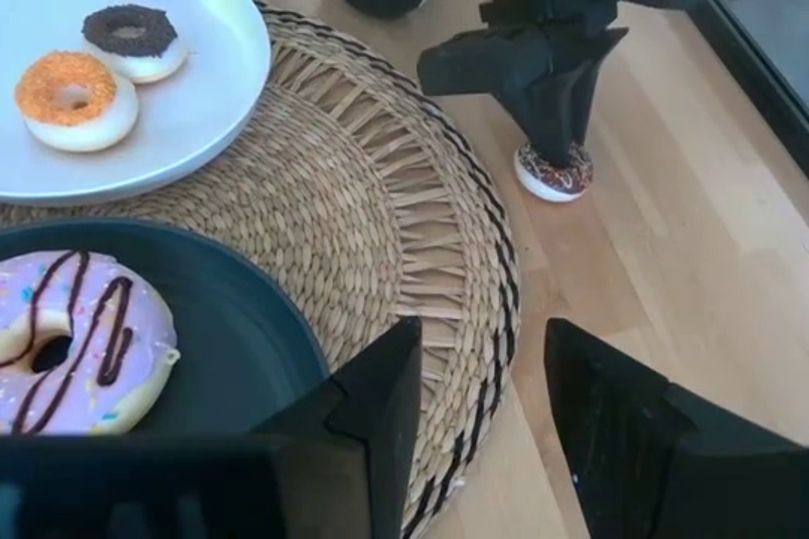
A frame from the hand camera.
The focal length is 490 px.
Suppose a half-photo thumbnail must exclude the part of the white plate seen at (198,104). Which half, right or left, should it show?
[A] right
[B] left
[A]
Hooking the white plate seen at (198,104) and towing it rightward across the picture would take it which way, toward the centre or away from the centre?
[A] away from the centre
[B] toward the centre
[B]
